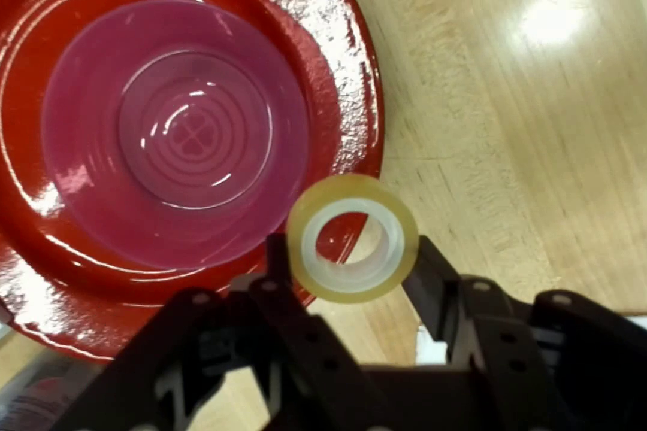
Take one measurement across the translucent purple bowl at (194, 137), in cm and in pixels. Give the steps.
Actual span ≈ 14.8 cm
Edge pixels: (41, 135), (308, 135)
Span in the image = 308 − 41 = 267 px
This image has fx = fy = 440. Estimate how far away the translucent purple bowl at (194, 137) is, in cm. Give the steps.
Distance = focal length × actual span / span in the image = 440 × 14.8 / 267 = 24.4 cm
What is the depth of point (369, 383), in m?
0.079
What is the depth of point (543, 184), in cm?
23.8
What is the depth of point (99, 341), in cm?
25.2
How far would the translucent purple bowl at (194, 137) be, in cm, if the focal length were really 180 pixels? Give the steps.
Distance = focal length × actual span / span in the image = 180 × 14.8 / 267 = 10.0 cm
